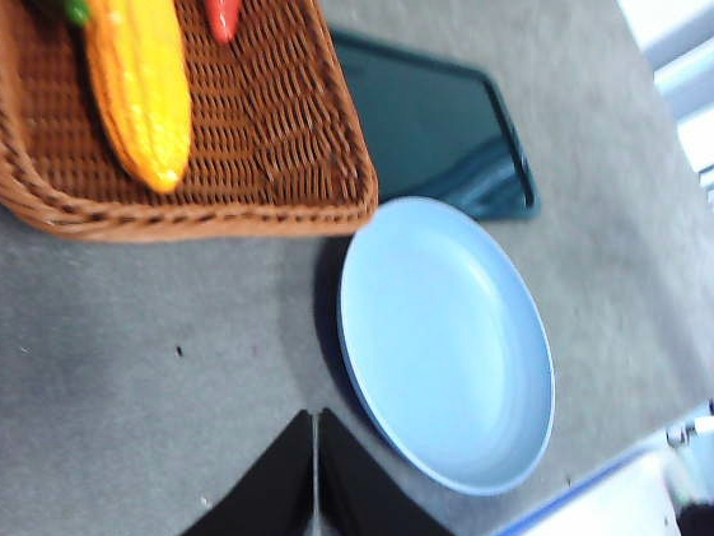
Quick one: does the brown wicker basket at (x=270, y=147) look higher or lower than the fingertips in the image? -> higher
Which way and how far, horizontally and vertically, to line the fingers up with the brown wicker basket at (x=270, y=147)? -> left 29 millimeters and up 27 millimeters
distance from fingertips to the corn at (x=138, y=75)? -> about 210 millimeters
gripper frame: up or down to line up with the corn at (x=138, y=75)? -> up
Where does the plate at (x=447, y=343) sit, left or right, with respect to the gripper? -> right
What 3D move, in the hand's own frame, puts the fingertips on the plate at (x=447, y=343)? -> right 93 millimeters, down 114 millimeters and forward 272 millimeters
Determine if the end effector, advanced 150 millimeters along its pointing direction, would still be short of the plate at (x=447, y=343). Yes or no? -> yes
